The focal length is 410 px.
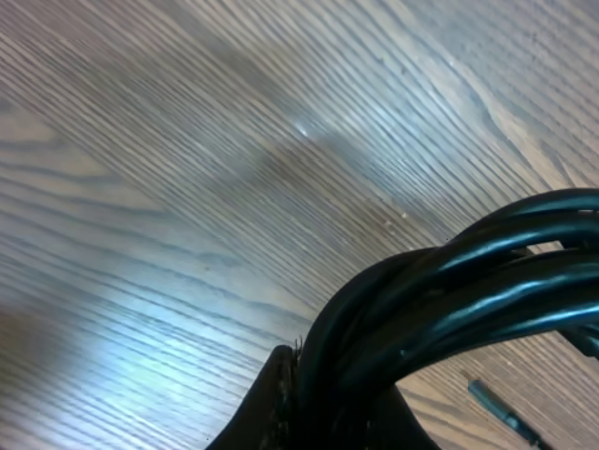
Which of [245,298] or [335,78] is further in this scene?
[245,298]

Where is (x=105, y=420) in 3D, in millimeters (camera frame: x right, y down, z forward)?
(-120, 122, 260)

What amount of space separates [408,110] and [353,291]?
0.17 metres

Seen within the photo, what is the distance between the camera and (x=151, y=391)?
25.6 cm

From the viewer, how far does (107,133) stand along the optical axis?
0.22 metres

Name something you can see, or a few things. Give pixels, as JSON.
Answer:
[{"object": "cables", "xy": [529, 274]}]

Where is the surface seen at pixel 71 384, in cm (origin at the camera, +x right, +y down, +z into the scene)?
(-13.6, 9.6, 25.3)

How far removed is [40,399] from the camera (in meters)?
0.25

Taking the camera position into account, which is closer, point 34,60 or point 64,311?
point 34,60

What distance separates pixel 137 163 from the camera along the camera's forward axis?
0.22m

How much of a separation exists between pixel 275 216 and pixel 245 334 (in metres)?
0.07

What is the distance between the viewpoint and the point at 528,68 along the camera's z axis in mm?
219

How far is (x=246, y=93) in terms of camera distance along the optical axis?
0.713ft

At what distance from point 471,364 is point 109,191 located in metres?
0.25

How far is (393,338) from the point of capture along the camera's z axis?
7.3cm

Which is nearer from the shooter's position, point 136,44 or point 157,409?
point 136,44

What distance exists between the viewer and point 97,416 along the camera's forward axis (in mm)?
259

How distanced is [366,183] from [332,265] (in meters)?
0.05
